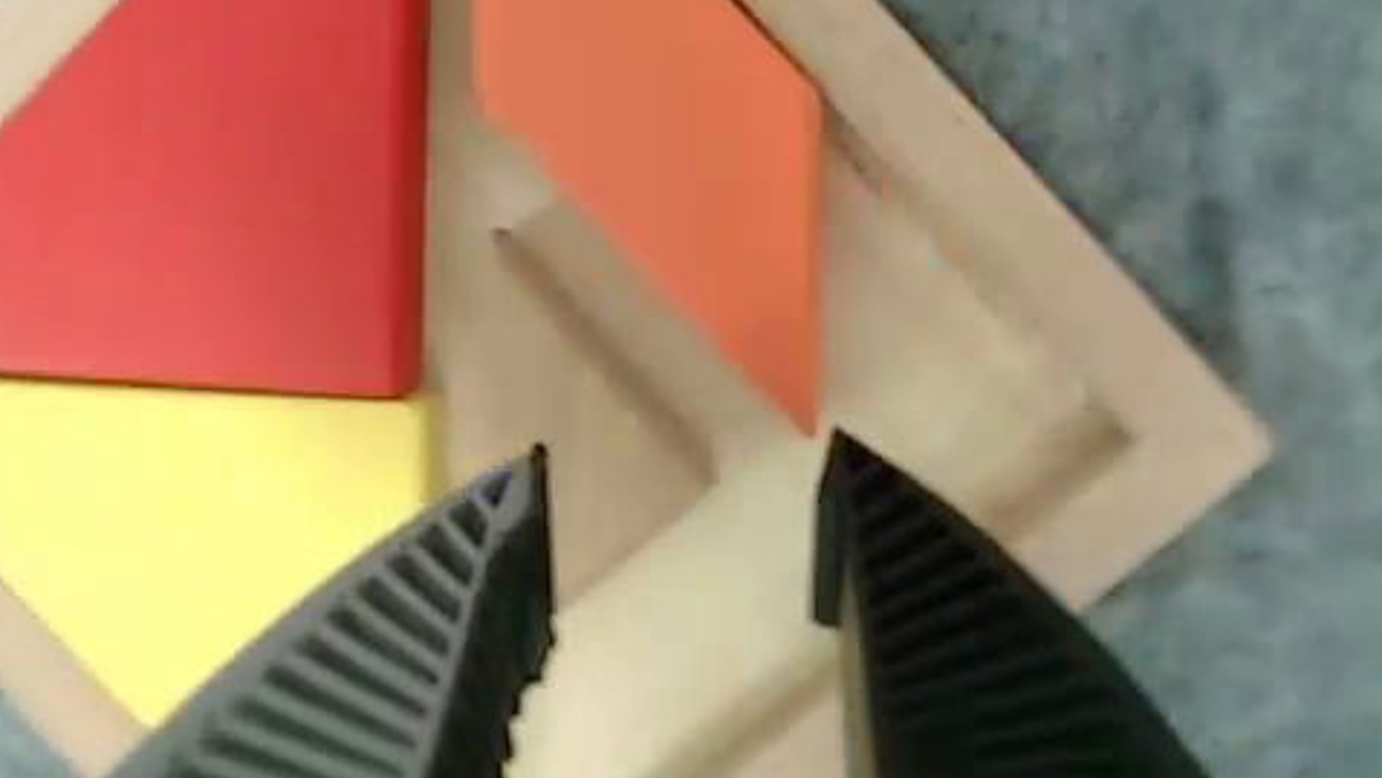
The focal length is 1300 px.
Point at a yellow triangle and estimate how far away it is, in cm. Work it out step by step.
Pixel: (148, 519)
Edges: (115, 696), (131, 387)
Apparent size = sqrt((131 - 115)**2 + (696 - 387)**2) = 309 px
Physical size ~ 3.7 cm
Distance = focal length * physical size / apparent size = 1300 * 3.7 / 309 = 15.6 cm
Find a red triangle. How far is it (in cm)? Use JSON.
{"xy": [206, 128], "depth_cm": 14.0}
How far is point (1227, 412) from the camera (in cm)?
13.2
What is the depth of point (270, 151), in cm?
14.0
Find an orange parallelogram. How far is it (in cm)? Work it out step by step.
Pixel: (640, 70)
Edges: (549, 175), (736, 2)
Apparent size = sqrt((736 - 549)**2 + (175 - 2)**2) = 255 px
Physical size ~ 2.7 cm
Distance = focal length * physical size / apparent size = 1300 * 2.7 / 255 = 13.8 cm
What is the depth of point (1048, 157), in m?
0.138
